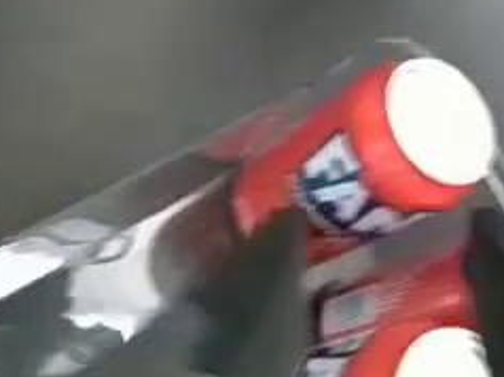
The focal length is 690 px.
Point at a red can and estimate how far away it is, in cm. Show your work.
Location: (388, 153)
Edge pixels: (321, 109), (406, 222)
Size in pixels = √((406 - 321)² + (222 - 109)²) = 141 px
True size ≈ 5.5 cm
Depth = focal length × true size / size in pixels = 690 × 5.5 / 141 = 26.9 cm
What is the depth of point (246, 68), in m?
0.393
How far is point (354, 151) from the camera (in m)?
0.255
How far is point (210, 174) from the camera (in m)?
0.347
